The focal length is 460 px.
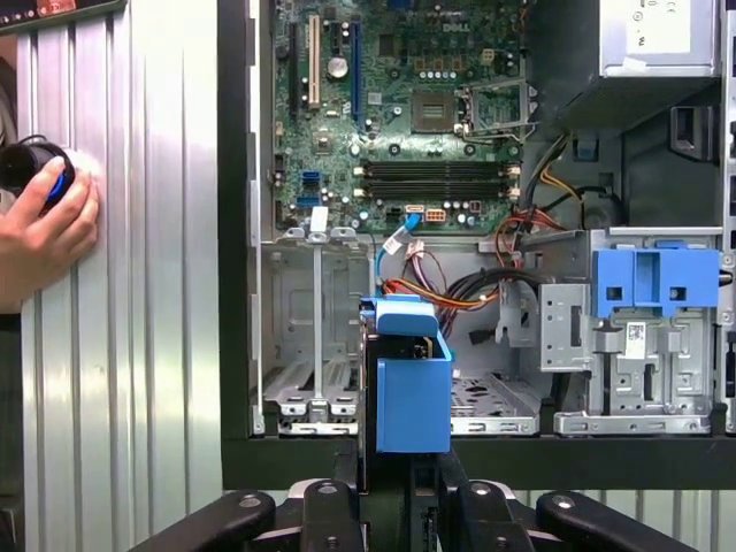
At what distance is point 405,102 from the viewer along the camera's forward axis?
0.450 m

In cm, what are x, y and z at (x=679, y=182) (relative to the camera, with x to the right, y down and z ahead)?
(24.8, -8.0, 35.8)

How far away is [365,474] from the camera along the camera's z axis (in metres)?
0.123

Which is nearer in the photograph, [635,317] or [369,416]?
[369,416]

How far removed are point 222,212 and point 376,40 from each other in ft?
0.878

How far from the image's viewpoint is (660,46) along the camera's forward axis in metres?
0.308

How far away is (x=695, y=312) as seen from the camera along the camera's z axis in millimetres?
309

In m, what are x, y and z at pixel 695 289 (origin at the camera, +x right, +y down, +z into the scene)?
(0.218, 0.005, 0.299)

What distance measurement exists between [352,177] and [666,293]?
285mm

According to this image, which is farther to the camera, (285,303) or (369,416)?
(285,303)

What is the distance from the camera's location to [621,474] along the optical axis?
30.2 centimetres

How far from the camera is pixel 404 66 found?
1.474ft

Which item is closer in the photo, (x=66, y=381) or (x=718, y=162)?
(x=718, y=162)

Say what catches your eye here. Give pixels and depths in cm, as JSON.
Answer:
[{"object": "open computer case", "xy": [236, 171], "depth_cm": 29.8}, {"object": "motherboard", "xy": [403, 116], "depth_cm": 45.1}, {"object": "ribbed table", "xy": [151, 322], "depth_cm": 47.8}, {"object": "grey cage", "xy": [626, 357], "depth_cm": 31.0}, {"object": "disk", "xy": [412, 386], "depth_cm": 11.6}]

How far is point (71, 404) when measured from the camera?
0.479 meters

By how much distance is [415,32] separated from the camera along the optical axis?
0.448 meters

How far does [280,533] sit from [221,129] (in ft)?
0.862

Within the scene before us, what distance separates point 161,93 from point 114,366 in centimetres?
29.1
